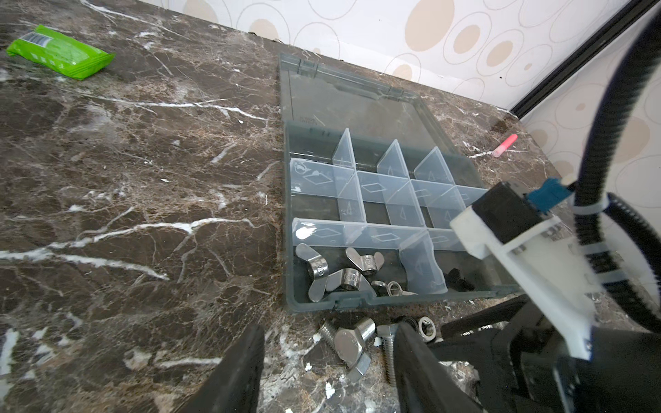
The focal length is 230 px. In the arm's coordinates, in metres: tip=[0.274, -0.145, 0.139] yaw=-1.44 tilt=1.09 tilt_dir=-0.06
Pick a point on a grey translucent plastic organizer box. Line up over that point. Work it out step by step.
Grey translucent plastic organizer box: at (377, 192)
Where the gripper would land: (273, 358)
Error right in the image ≈ 0.107 m
Error up in the image ≈ 0.168 m
Image right, in the arm's axes = (cos(yaw), sin(yaw)) = (cos(-1.44), sin(-1.44)) = (0.130, -0.991)
Image up, in the arm's axes = (-sin(yaw), cos(yaw)) = (0.991, 0.130)
Move = error right · image right + error up · image up = 0.107 · (0.130, -0.991) + 0.168 · (0.991, 0.130) = (0.180, -0.084) m
Goal = tip + move = (0.274, -0.145) + (0.180, -0.084) = (0.454, -0.229) m
Distance to move = √(0.180² + (-0.084)²) = 0.199 m
Lined up already (within 0.02 m)? 0.199 ≥ 0.02, so no
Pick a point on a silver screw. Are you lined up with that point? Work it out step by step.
Silver screw: at (386, 330)
Where the gripper would land: (273, 358)
Error right in the image ≈ 0.101 m
Error up in the image ≈ 0.021 m
Image right, in the arm's axes = (cos(yaw), sin(yaw)) = (cos(-1.44), sin(-1.44)) = (0.130, -0.991)
Image up, in the arm's axes = (-sin(yaw), cos(yaw)) = (0.991, 0.130)
Move = error right · image right + error up · image up = 0.101 · (0.130, -0.991) + 0.021 · (0.991, 0.130) = (0.034, -0.097) m
Goal = tip + move = (0.274, -0.145) + (0.034, -0.097) = (0.308, -0.242) m
Distance to move = √(0.034² + (-0.097)²) = 0.103 m
Lined up (within 0.02 m)? 0.103 ≥ 0.02, so no
